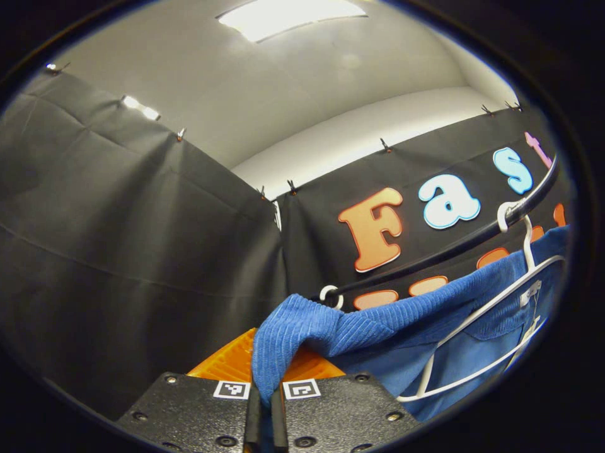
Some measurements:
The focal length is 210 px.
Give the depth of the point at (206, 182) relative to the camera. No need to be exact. 0.69 meters.
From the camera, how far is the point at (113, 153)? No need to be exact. 0.33 meters.
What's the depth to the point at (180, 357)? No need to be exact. 0.33 meters.
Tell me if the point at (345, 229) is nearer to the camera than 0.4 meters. No.
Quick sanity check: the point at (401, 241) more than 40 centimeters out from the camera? Yes.
